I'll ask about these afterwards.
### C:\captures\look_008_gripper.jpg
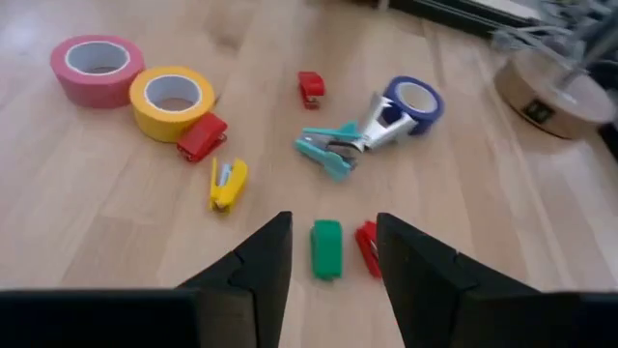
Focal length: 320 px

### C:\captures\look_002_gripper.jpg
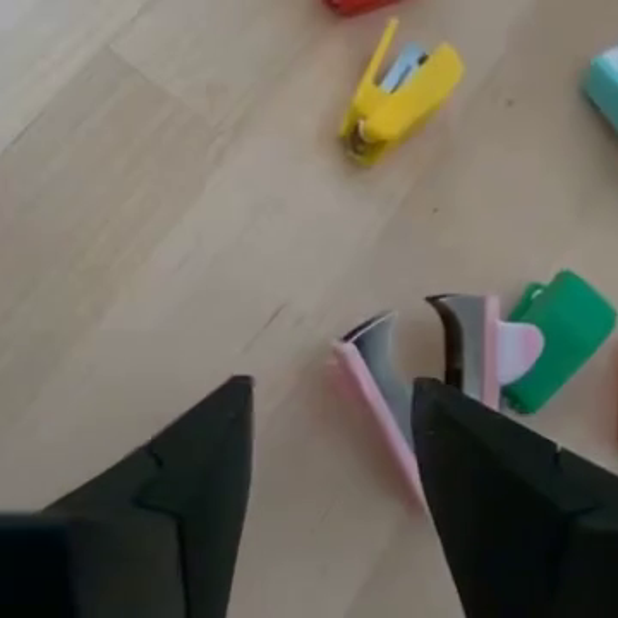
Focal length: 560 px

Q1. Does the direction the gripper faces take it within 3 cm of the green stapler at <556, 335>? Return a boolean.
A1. False

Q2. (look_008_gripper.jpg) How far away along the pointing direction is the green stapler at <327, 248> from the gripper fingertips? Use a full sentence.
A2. In the gripper's forward direction, the gap from the tips to the green stapler at <327, 248> measures 8.1 cm.

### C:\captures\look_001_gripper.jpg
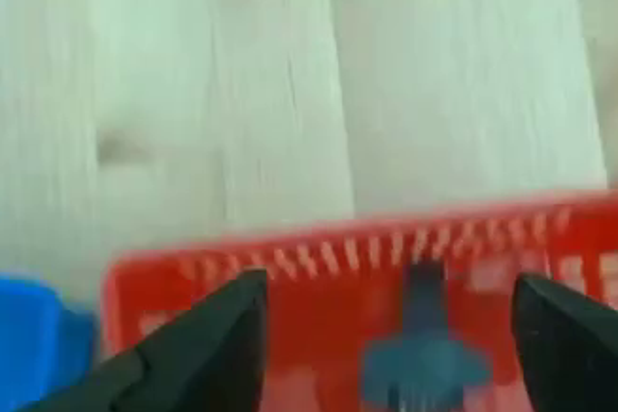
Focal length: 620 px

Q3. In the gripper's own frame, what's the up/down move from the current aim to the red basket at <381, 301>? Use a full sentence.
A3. The vertical component of the red basket at <381, 301>'s offset from the gripper axis, in the wrist image, is 5.7 cm down.

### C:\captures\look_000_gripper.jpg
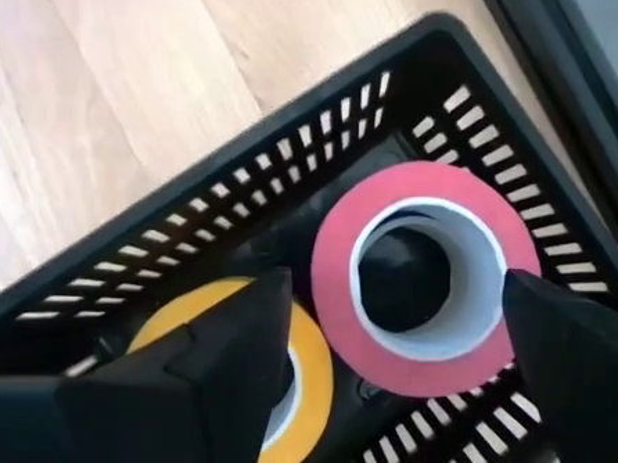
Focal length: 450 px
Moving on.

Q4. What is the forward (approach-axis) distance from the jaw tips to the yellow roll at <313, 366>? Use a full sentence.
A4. The yellow roll at <313, 366> lies ahead of the gripper tips, along the gripper axis, by 0.8 cm.

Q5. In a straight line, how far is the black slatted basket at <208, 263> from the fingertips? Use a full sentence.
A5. Right now, the black slatted basket at <208, 263> is 7.6 cm from the gripper tips.

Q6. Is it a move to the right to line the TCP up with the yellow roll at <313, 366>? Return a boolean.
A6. False

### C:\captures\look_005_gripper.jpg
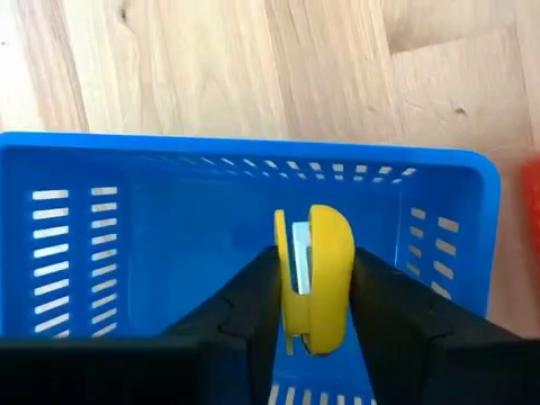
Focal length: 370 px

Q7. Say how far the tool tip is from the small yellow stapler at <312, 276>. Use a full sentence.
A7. The gap from the gripper tips to the small yellow stapler at <312, 276> is around 1.5 cm.

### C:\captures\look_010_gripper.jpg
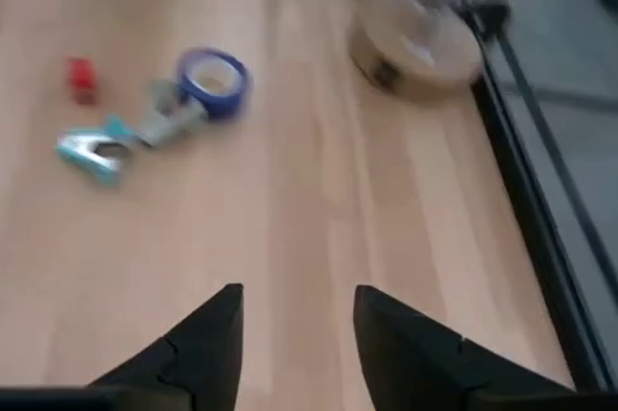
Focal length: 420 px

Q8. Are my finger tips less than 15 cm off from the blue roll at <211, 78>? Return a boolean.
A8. False

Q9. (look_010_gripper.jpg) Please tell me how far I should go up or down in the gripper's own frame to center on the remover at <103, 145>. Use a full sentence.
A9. The gripper's vertical error to the remover at <103, 145>, expressed in its own frame, is 0.6 cm up.

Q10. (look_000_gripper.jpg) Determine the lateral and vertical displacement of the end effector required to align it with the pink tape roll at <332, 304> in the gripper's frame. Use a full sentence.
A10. The alignment correction needed for the pink tape roll at <332, 304> in the gripper's frame is 1.7 cm to the left and 0.5 cm down.

